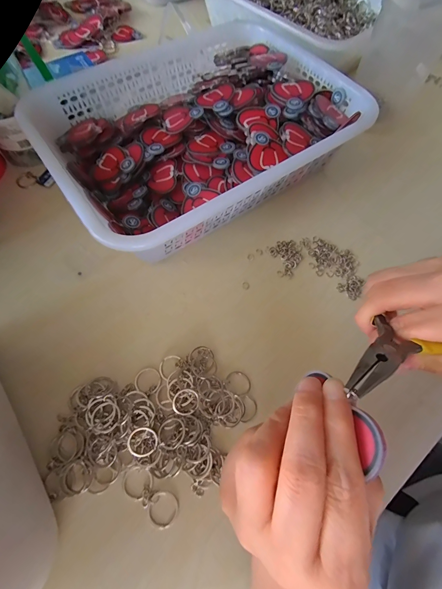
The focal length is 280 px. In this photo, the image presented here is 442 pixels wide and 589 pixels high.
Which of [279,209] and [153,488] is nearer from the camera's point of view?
[153,488]

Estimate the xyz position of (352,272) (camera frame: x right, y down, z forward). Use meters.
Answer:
(0.152, -0.026, 0.323)

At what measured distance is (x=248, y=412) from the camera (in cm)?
25.9

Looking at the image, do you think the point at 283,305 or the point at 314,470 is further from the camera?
the point at 283,305

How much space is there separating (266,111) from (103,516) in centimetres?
43.9

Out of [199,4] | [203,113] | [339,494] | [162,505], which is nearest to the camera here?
[339,494]

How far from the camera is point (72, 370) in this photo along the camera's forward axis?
0.896ft

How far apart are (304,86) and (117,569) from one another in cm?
51.7

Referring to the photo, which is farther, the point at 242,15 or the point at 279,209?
the point at 242,15

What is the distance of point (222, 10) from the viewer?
1.530 feet

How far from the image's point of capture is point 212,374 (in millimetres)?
268

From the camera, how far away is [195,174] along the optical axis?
34.2cm

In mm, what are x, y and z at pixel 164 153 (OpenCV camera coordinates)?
(-70, -173, 346)

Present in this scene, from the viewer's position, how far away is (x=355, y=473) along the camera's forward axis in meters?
0.112

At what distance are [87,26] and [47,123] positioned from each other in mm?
329

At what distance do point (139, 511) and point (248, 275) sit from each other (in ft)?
0.785

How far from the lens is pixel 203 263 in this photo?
32.4cm

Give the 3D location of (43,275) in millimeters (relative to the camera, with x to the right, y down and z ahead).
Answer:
(-197, -22, 312)

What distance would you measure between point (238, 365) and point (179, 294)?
100 millimetres

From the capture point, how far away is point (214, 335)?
291 millimetres

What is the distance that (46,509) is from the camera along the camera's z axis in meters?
0.209

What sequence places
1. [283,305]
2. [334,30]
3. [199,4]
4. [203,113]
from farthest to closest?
1. [199,4]
2. [334,30]
3. [203,113]
4. [283,305]

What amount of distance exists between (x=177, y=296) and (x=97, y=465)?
0.169 meters
